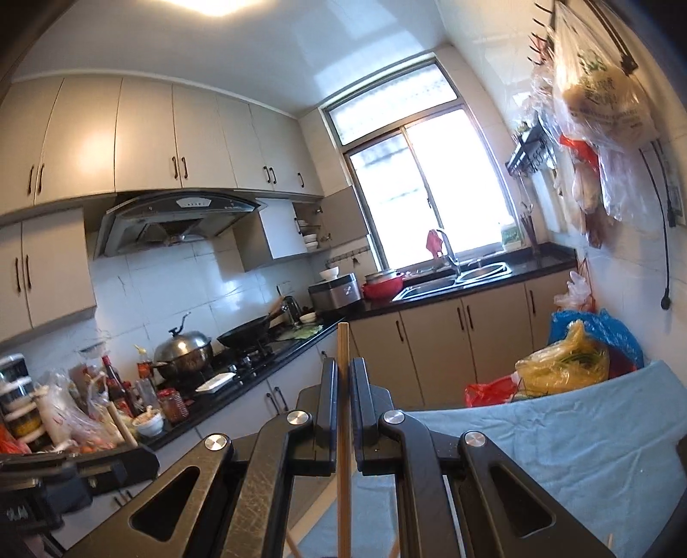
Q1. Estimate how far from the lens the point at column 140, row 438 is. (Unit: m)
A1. Roughly 0.59 metres

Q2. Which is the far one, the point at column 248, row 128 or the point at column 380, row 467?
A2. The point at column 248, row 128

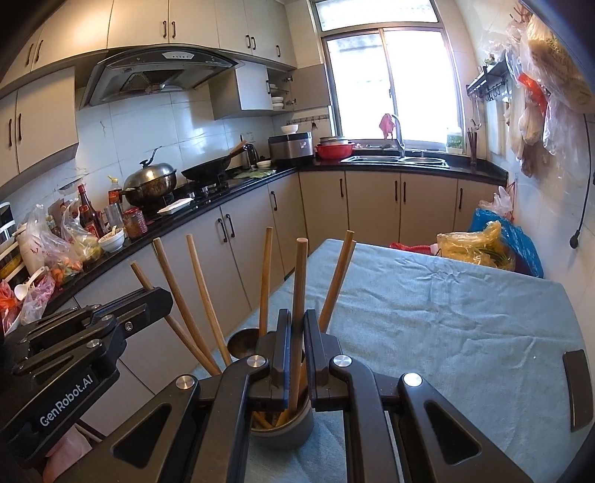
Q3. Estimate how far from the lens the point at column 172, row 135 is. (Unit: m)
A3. Roughly 1.21 metres

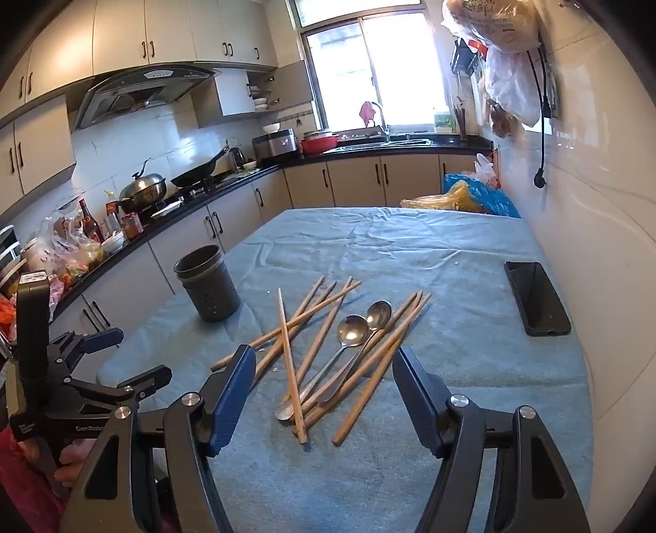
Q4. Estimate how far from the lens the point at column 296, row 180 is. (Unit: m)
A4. Roughly 1.73 metres

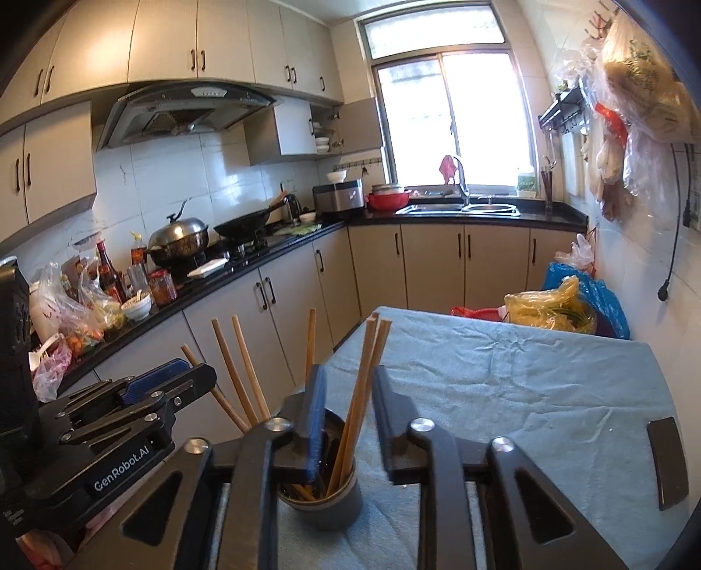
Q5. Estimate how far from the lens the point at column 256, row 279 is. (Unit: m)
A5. Roughly 1.11 metres

